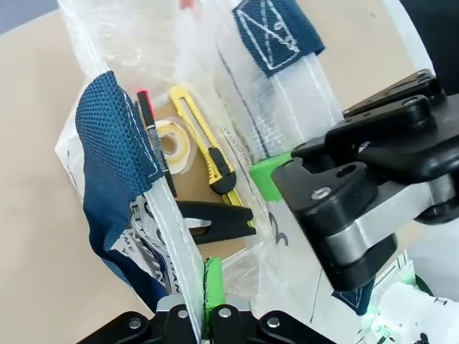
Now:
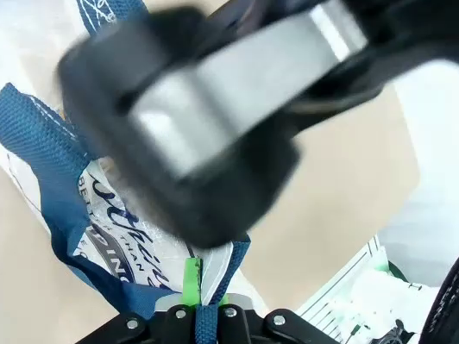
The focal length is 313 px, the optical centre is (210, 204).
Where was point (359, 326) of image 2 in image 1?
[384, 338]
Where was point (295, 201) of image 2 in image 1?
hidden
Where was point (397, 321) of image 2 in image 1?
[421, 334]
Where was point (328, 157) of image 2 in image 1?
hidden
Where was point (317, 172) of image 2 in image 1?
hidden
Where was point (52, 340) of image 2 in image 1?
hidden
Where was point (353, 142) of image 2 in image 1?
hidden
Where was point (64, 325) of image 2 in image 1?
hidden
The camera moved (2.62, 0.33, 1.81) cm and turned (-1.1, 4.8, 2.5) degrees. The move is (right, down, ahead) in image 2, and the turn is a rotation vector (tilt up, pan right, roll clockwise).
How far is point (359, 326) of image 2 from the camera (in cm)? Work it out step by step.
Same point in image 1: (384, 338)
Lens distortion: too large to triangulate
Depth ~ 67.4 cm
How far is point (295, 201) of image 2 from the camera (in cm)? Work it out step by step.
Same point in image 1: hidden, so can't triangulate
Depth ~ 46.4 cm
